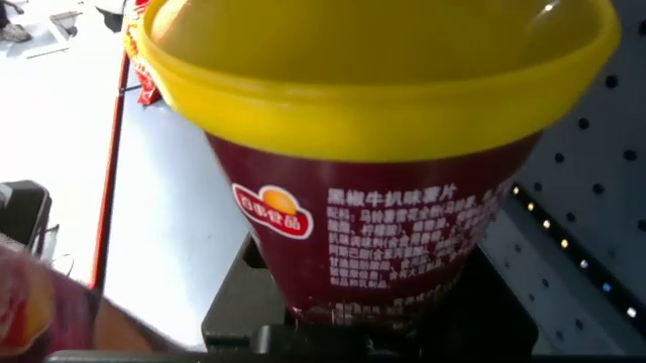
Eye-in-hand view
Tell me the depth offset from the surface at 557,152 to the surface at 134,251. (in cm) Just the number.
9.9
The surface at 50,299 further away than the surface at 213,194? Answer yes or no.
no
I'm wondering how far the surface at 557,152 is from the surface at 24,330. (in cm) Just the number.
24.3
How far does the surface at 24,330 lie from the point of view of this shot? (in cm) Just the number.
9.2
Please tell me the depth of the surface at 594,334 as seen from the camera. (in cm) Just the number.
18.4
